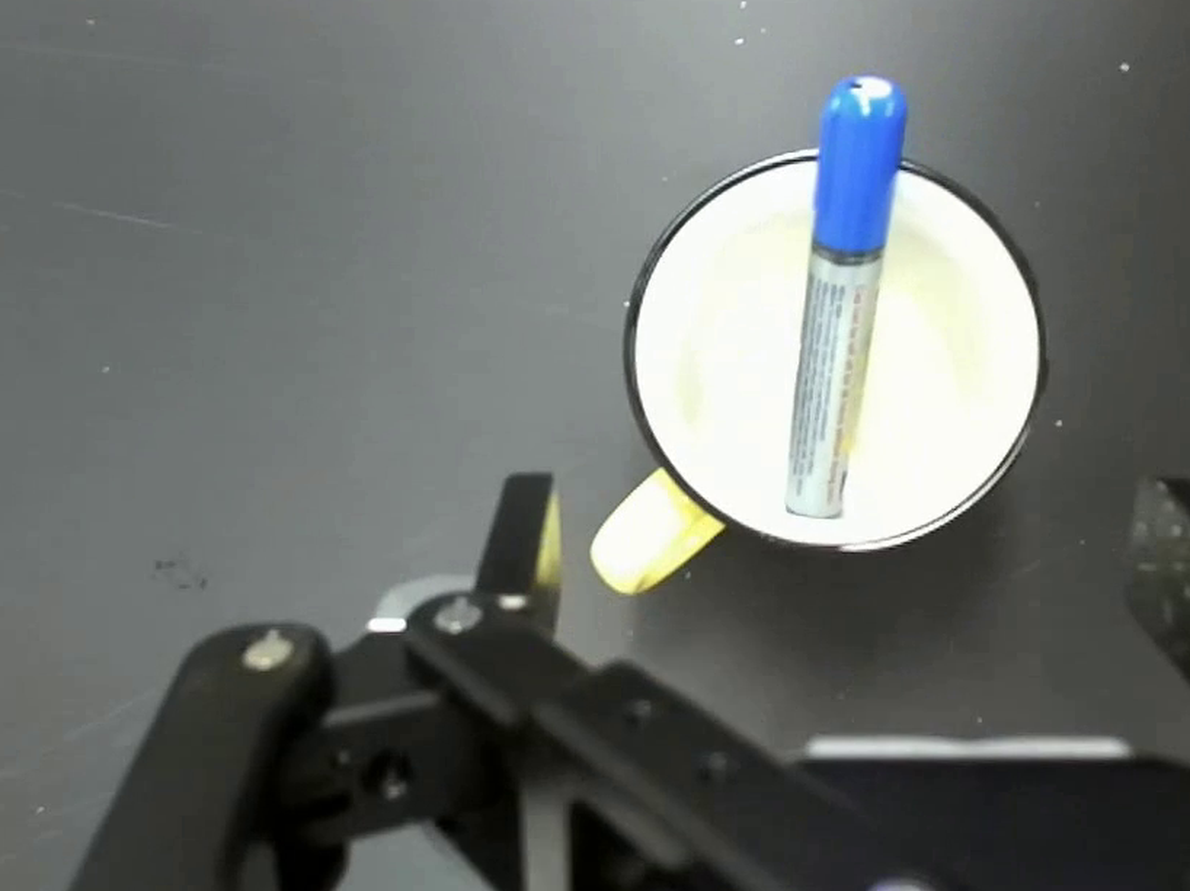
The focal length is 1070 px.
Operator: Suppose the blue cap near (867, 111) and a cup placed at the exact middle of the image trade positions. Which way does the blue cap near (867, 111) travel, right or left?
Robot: Left.
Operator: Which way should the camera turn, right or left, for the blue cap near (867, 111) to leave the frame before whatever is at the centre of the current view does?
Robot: Left.
